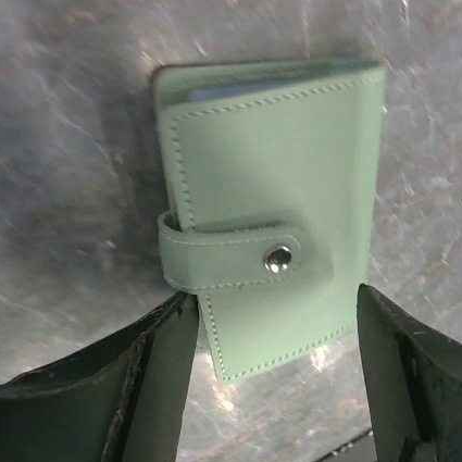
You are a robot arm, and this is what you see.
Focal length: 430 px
Operator: How far is the shiny metal snap at [276, 259] to the green card holder at [271, 144]? Answer in a sentence.
Robot: The distance is about 3.8 cm.
Operator: Give me a length estimate for the green card holder at [271, 144]. Answer in a sentence.
Robot: I'd put the green card holder at [271, 144] at 11.1 cm.
Operator: Estimate how far from the lens the green card holder at [271, 144] is. Tell me briefly.
Robot: About 12.6 cm from the camera.
Operator: Where along the depth axis is the shiny metal snap at [276, 259], counting from the camera? Answer in a sentence.
Robot: The depth is 14.1 cm.
